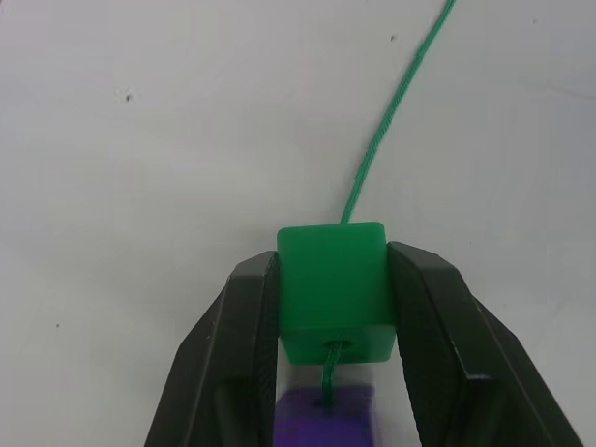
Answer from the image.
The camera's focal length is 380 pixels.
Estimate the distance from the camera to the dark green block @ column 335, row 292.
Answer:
approx. 3.5 inches
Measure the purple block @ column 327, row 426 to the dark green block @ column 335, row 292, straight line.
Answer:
approx. 1.4 inches
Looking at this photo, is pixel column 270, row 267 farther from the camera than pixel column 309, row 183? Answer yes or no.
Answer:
no
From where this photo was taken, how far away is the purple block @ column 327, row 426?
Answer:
approx. 3.8 inches
